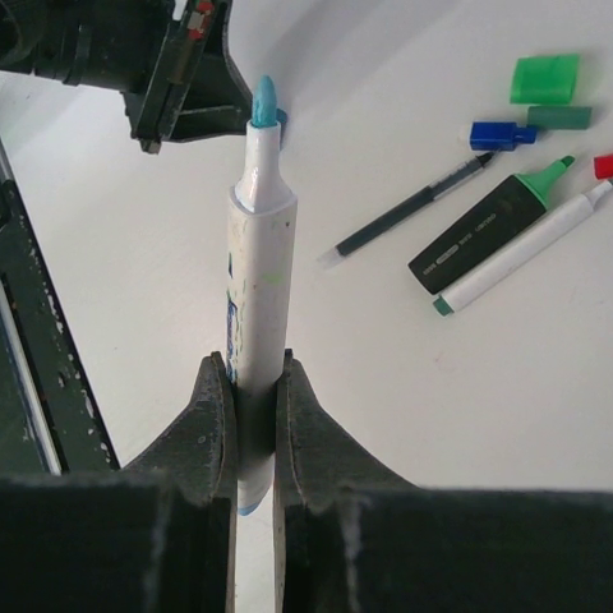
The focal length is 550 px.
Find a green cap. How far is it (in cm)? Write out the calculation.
Location: (544, 77)
Edge pixels: (545, 56), (545, 104)
Span in the image = 104 − 56 = 48 px
Physical span ≈ 2.7 cm
Depth = focal length × physical span / span in the image = 550 × 2.7 / 48 = 30.9 cm
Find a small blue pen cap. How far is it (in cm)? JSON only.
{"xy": [496, 134], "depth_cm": 30.1}
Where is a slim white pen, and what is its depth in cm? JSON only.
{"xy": [574, 210], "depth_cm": 27.8}
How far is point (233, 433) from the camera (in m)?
0.09
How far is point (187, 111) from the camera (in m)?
0.34
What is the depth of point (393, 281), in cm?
32.6
